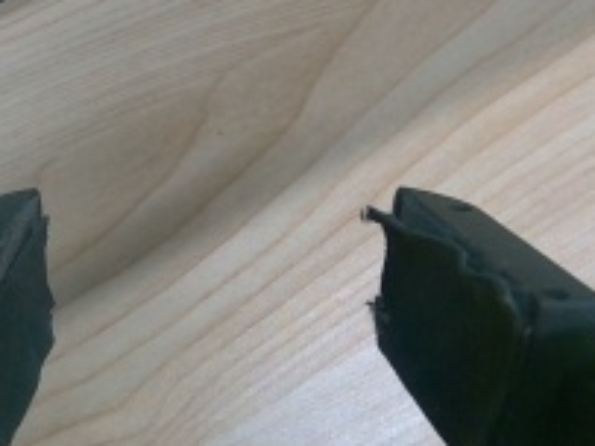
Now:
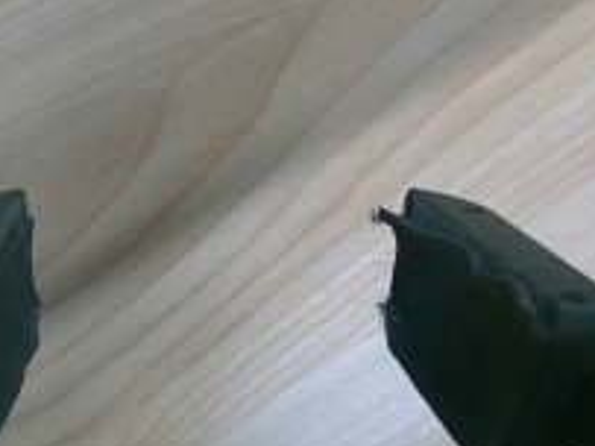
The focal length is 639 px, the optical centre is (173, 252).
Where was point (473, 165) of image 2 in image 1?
[493, 178]
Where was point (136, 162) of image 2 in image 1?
[179, 156]
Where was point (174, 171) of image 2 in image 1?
[214, 166]
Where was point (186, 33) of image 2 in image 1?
[231, 40]
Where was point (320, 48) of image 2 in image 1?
[355, 60]
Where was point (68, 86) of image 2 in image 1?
[119, 82]
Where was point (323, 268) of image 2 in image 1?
[350, 265]
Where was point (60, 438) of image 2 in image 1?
[94, 412]
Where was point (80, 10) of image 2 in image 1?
[134, 12]
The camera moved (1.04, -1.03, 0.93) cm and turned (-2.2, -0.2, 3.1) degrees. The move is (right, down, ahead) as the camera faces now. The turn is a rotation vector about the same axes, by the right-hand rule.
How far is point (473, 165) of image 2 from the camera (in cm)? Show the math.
In image 1: (493, 178)
Lens distortion: small
Corrected for the turn = (493, 178) rotated by (2.2, 0.2, -3.1) degrees = (492, 135)
Disparity in y = 135 - 165 = -30 px
Pixels from centre = 135 - 252 = -117 px
Depth = (focal length * move down - pixels from centre * move ahead) / disparity = (639 * (-1.03) - (-117) * 0.93) / (-30) = (-658.17 - (-108.81)) / (-30) = -549.36 / (-30) = 18.3 cm
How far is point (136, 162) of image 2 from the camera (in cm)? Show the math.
In image 1: (179, 156)
Lens distortion: small
Corrected for the turn = (179, 156) rotated by (2.2, 0.2, -3.1) degrees = (175, 131)
Disparity in x = 175 - 136 = 39 px
Pixels from centre = 175 - 173 = 2 px
Depth = (focal length * move right - pixels from centre * move ahead) / disparity = (639 * 1.04 - 2 * 0.93) / 39 = (664.56 - 1.86) / 39 = 662.7 / 39 = 17.0 cm
